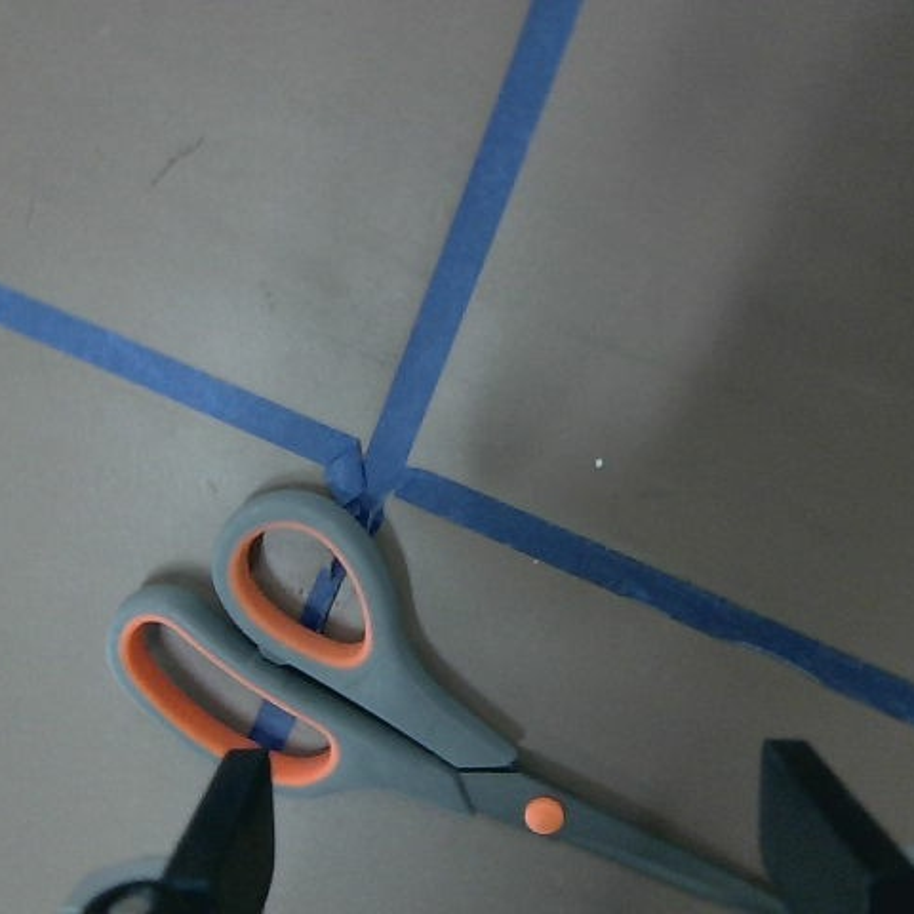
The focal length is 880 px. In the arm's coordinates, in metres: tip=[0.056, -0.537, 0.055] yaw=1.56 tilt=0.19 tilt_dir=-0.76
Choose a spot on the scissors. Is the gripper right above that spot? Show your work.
Scissors: pixel (393, 728)
Going straight down, the gripper lands at: (525, 628)
Gap right in the image ≈ -0.034 m
Gap up in the image ≈ -0.029 m
Image right, in the arm's axes = (cos(yaw), sin(yaw)) = (cos(1.56), sin(1.56)) = (0.011, 1.000)
Image up, in the arm's axes = (-sin(yaw), cos(yaw)) = (-1.000, 0.011)
Move = gap right · image right + gap up · image up = -0.034 · (0.011, 1.000) + (-0.029) · (-1.000, 0.011) = (0.029, -0.034) m
New position = tip + move = (0.056, -0.537) + (0.029, -0.034) = (0.085, -0.571) m
Distance to move = √(0.029² + (-0.034)²) = 0.045 m
Lined up (within 0.02 m)? 0.045 ≥ 0.02, so no
